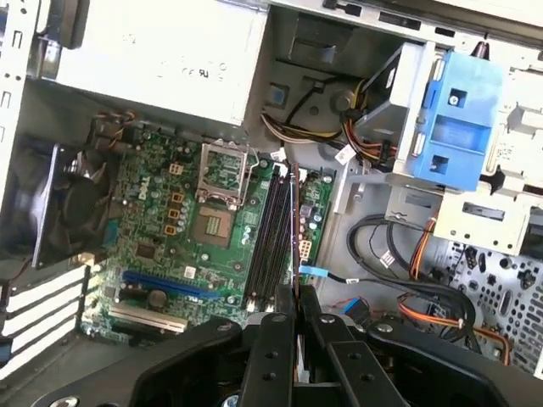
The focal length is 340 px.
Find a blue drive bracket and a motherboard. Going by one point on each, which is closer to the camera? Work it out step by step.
Blue drive bracket: pixel (461, 105), depth ≈ 21.2 cm
Motherboard: pixel (198, 237), depth ≈ 37.1 cm
Depths: 21.2 < 37.1
Answer: blue drive bracket
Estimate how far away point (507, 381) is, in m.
0.08
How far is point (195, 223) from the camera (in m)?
0.37
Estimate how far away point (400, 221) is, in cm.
32.4
